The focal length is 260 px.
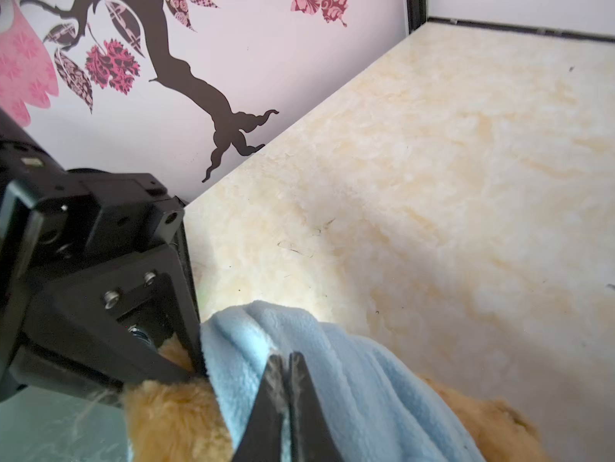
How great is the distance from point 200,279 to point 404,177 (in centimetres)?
37.2

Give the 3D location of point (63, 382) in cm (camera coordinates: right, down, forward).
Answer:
(-9.9, 5.8, 9.9)

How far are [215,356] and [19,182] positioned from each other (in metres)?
0.095

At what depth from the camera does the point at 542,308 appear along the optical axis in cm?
26.8

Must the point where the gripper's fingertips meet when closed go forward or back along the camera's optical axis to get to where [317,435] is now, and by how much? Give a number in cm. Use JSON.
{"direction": "back", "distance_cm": 3.4}

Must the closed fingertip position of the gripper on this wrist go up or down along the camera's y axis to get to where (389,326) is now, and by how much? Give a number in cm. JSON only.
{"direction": "down", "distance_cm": 5.3}

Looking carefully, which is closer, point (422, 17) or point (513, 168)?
point (513, 168)

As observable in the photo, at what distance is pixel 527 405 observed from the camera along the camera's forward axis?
0.786ft

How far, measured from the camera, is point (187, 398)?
0.112m

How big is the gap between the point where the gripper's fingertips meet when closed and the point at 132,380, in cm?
6.6

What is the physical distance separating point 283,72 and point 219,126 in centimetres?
18.7

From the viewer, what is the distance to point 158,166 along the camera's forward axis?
1.876 ft

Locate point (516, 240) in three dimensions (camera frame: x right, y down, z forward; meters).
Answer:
(0.227, 0.008, 0.307)

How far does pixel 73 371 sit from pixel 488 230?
1.250 ft

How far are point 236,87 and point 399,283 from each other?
1.652 feet

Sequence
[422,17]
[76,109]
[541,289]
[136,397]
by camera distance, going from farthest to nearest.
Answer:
[422,17] > [76,109] > [541,289] > [136,397]

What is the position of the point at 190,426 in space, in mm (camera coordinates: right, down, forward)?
(-49, 75, 106)

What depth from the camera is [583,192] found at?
30.9cm

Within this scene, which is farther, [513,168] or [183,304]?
[513,168]

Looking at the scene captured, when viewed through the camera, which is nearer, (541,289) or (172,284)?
(172,284)

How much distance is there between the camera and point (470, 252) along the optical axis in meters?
0.316

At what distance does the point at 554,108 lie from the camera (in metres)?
0.374

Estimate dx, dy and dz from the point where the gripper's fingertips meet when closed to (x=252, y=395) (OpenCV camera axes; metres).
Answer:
(-0.011, 0.011, 0.001)

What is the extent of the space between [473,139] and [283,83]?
1.350 ft

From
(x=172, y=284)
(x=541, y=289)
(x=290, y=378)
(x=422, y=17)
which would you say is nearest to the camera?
(x=290, y=378)

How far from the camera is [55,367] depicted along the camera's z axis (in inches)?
3.81

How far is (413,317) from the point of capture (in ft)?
0.989
